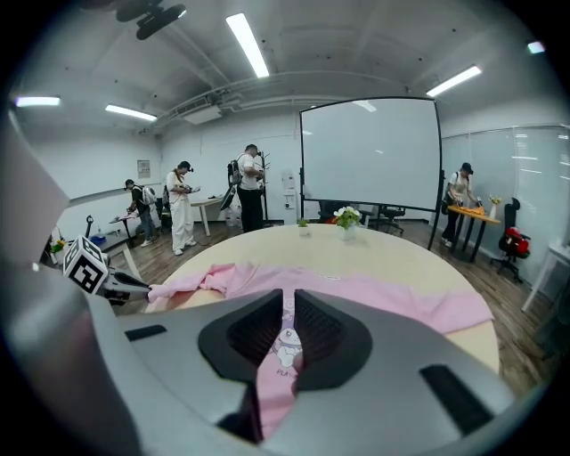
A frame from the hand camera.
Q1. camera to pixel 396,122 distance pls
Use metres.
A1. I'd say 0.70 m.

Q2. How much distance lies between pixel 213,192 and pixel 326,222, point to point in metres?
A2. Estimated: 3.26 m.

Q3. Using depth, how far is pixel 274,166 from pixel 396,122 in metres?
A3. About 2.66 m.

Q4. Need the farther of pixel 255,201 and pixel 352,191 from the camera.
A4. Pixel 255,201 is farther.

